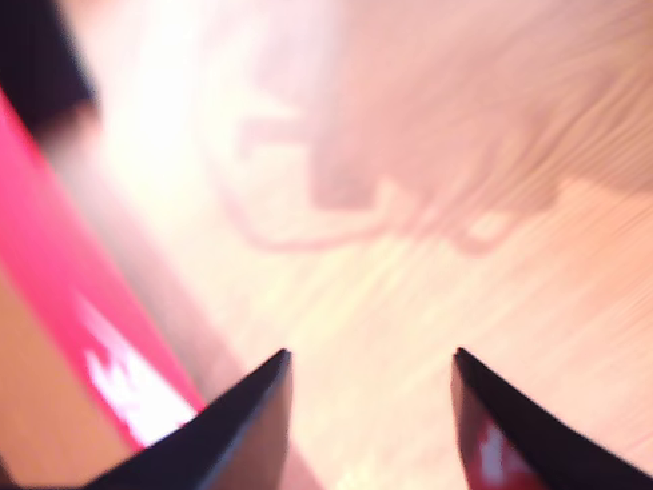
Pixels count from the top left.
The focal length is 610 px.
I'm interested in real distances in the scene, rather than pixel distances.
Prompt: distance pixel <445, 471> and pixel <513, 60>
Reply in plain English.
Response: The distance separating pixel <445, 471> and pixel <513, 60> is roughly 8.2 inches.

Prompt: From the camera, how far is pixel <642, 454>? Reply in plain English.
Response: Judging by eye, pixel <642, 454> is 11.3 inches from the camera.

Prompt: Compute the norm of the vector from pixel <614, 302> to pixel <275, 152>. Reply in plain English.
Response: Measured in 3D, the distance from pixel <614, 302> to pixel <275, 152> is 7.3 inches.

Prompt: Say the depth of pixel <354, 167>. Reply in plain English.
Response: The camera is separated from pixel <354, 167> by 12.2 inches.

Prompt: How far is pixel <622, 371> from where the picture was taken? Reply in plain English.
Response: The estimated depth of pixel <622, 371> from the camera is 11.4 inches.

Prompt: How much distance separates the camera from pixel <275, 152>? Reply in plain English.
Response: Looking through the camera, pixel <275, 152> is about 12.4 inches away.

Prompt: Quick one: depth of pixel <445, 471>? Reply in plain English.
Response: The distance between the lens and pixel <445, 471> is 11.8 inches.

